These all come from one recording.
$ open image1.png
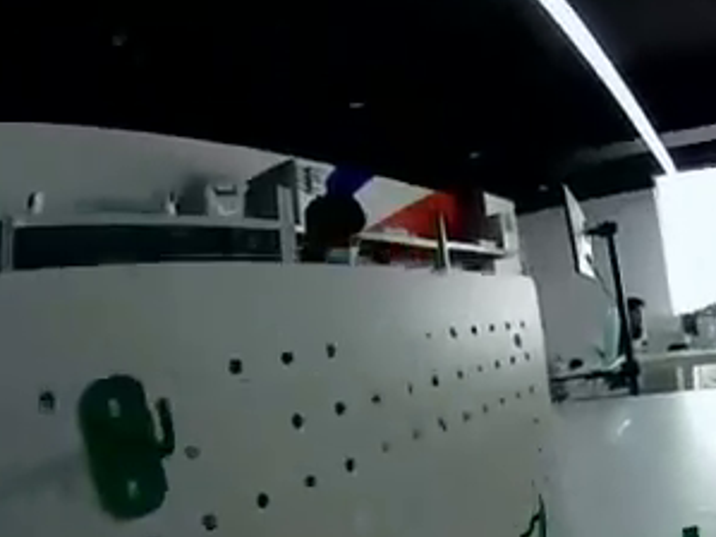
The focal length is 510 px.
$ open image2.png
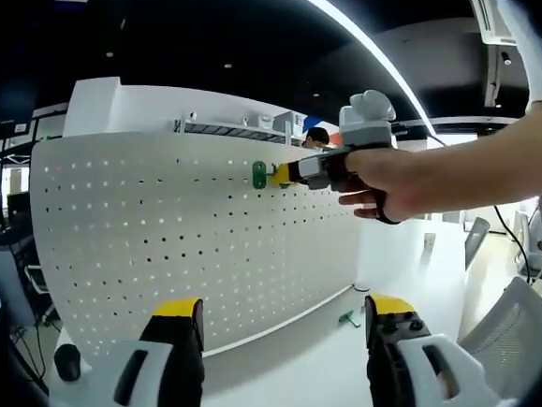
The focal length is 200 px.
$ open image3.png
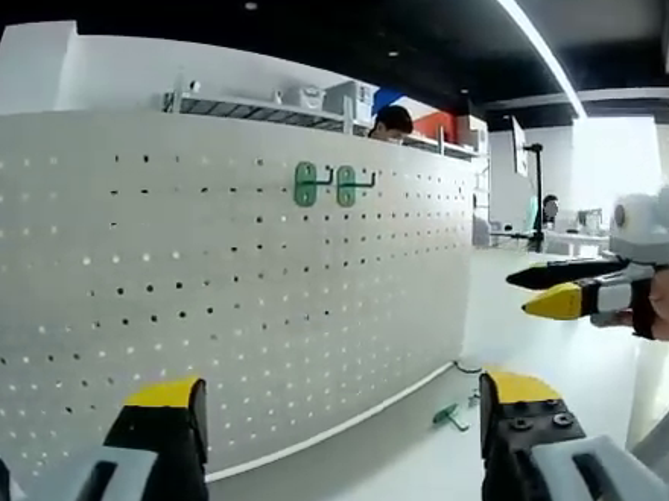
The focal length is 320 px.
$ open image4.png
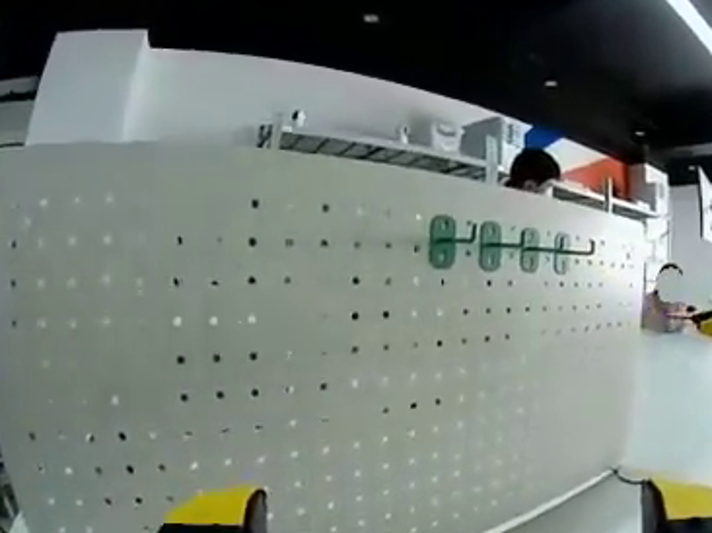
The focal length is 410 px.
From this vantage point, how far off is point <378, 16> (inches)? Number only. 93.4
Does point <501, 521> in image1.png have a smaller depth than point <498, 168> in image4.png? Yes
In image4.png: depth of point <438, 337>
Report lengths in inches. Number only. 13.2
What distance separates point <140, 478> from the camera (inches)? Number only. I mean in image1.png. 5.8
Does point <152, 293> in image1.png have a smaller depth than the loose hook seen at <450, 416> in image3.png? Yes
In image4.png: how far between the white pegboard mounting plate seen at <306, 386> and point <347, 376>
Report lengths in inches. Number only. 1.3
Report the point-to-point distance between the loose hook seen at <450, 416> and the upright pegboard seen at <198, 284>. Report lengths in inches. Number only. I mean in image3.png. 14.7
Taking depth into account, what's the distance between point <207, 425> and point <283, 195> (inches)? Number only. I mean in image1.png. 107.0
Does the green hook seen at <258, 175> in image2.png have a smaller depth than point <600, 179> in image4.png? Yes
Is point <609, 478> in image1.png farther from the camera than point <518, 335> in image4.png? Yes
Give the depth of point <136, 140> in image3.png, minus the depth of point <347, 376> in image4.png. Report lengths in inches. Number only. -3.9
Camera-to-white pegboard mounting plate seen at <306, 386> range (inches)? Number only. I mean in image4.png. 11.5
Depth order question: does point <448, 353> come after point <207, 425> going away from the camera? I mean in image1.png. Yes
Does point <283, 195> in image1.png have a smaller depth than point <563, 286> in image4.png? No
